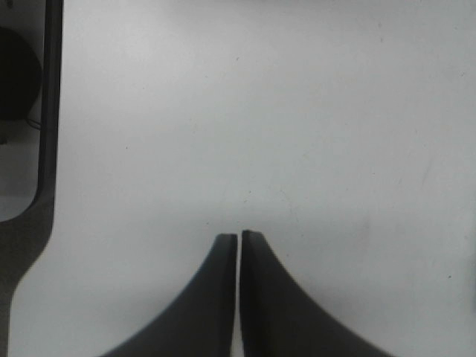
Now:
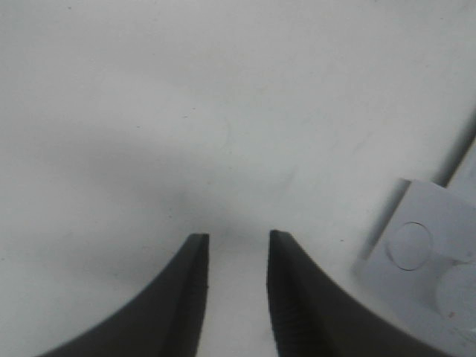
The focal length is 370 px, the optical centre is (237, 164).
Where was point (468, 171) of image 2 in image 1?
out of view
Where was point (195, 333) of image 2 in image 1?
on the gripper
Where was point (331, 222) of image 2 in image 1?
[429, 260]
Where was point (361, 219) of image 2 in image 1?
[462, 248]
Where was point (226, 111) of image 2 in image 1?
[282, 185]
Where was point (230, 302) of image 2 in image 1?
out of view
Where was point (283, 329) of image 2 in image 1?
on the gripper
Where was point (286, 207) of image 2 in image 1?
[374, 258]
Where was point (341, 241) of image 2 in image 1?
[449, 277]
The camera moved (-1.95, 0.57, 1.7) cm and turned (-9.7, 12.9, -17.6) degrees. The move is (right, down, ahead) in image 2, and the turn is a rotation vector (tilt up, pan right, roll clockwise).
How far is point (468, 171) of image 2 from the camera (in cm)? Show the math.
Same point in image 1: out of view, so can't triangulate
Estimated depth ~ 25.7 cm
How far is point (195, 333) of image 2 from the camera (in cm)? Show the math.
Same point in image 1: it moves with the camera, so can't triangulate
Estimated depth ~ 9.8 cm
